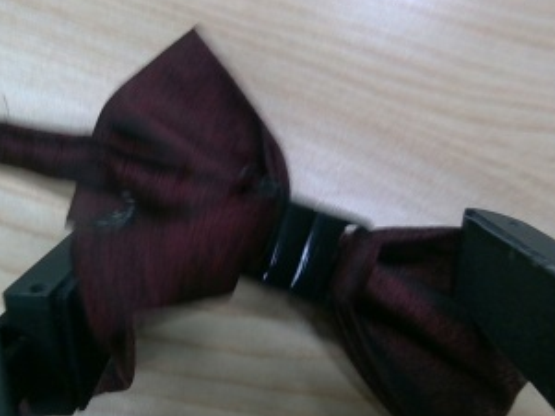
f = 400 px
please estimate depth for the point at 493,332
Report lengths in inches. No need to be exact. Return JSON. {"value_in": 3}
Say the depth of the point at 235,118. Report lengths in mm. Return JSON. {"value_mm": 98}
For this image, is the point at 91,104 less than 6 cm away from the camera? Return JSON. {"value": false}
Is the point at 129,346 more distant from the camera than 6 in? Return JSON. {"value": false}
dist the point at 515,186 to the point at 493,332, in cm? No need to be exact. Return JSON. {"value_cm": 6}
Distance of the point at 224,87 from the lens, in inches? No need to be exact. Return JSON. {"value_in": 4}
